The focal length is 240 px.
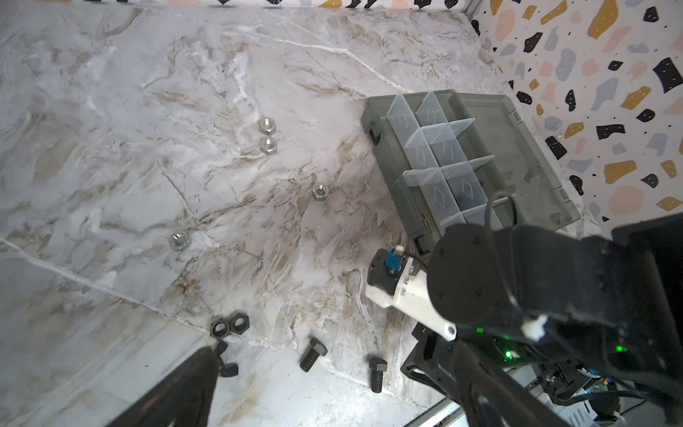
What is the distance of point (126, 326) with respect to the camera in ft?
0.875

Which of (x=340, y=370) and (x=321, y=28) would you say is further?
(x=321, y=28)

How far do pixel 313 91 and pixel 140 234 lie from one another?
0.343 meters

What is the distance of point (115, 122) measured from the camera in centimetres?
33.4

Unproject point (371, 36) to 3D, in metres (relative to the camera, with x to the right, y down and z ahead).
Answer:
(0.075, -0.390, 0.532)

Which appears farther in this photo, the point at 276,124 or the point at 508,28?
the point at 508,28

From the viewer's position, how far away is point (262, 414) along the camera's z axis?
27.2cm

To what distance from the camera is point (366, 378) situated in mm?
310

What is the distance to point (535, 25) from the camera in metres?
0.591

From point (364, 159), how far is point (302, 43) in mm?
259

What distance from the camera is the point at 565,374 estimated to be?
14.45 inches

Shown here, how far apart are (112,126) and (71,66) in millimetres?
112

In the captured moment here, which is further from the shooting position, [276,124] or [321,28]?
[321,28]

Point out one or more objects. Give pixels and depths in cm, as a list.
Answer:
- black wing nut [225,364]: 27.8 cm

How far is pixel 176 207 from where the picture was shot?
0.319 metres

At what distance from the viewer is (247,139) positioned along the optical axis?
0.375m

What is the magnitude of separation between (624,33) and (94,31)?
0.949 metres

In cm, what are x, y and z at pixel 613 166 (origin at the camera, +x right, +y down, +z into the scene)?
(61.6, -12.4, 53.5)
